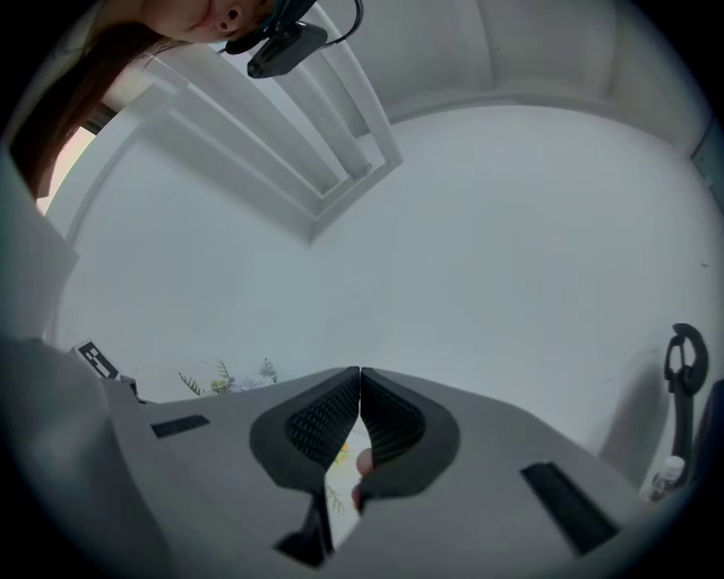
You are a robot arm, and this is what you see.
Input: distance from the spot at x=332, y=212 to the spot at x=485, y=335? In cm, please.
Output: About 91.5 centimetres
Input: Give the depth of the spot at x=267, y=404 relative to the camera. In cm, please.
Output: About 6.0 centimetres
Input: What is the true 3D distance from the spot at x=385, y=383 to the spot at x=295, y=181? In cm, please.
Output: About 105.8 centimetres
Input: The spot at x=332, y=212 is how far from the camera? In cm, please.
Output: About 91.4 centimetres
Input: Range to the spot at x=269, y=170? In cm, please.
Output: About 68.7 centimetres
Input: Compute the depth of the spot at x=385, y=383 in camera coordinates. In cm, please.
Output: About 8.5 centimetres
